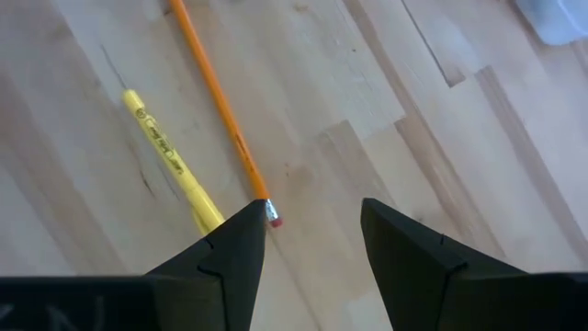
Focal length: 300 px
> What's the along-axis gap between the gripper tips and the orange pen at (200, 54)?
Approx. 0.117 meters.
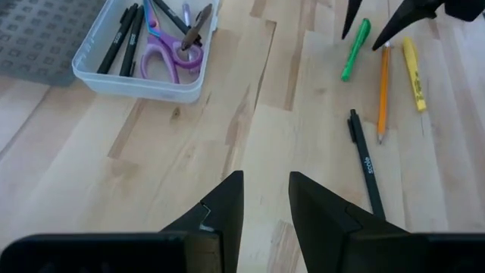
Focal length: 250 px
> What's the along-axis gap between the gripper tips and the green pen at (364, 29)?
Approx. 0.303 meters.
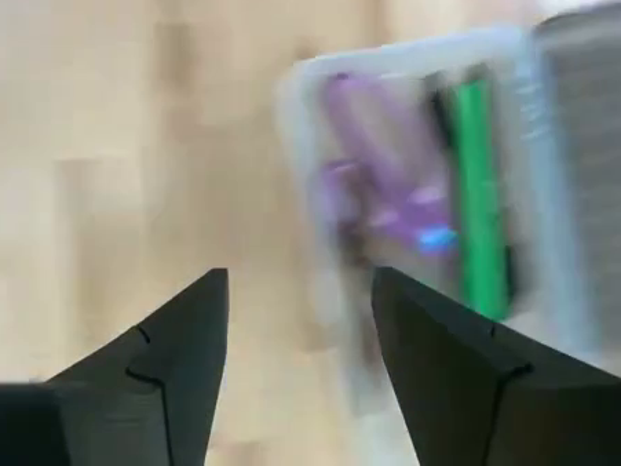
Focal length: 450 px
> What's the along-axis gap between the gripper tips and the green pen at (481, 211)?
Approx. 0.133 meters.
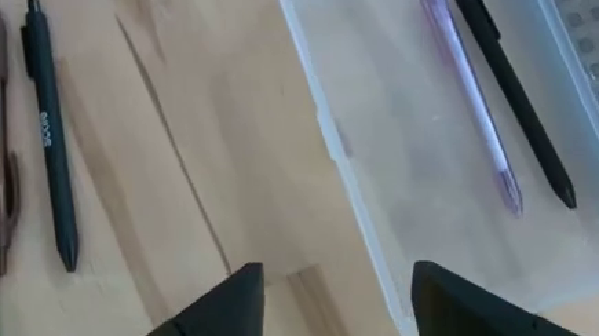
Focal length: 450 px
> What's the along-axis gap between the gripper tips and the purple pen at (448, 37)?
Approx. 0.184 meters.
